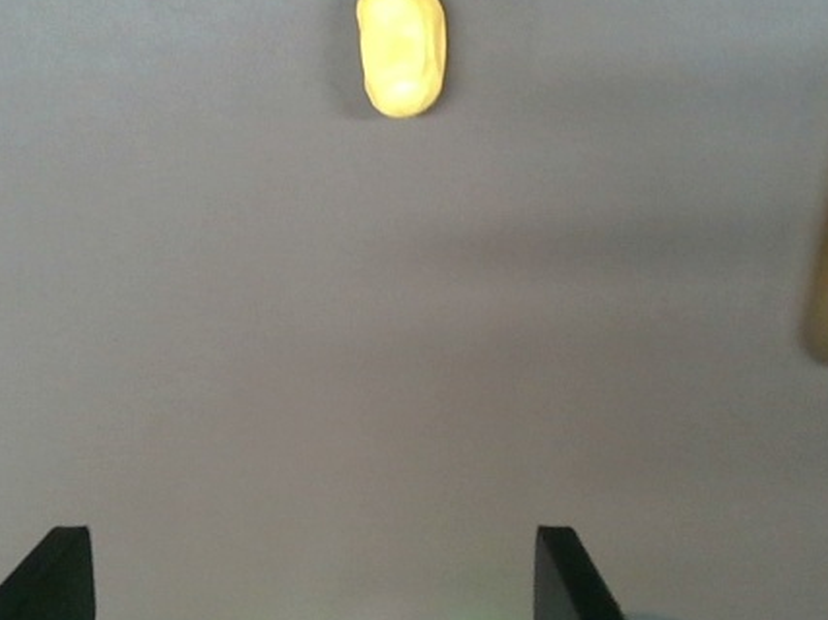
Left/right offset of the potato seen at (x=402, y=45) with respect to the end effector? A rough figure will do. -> Right by 3 centimeters.
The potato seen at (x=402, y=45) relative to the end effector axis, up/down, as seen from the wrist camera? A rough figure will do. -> Up by 19 centimeters.
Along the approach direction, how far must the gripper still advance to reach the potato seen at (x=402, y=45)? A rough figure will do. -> 32 centimeters.
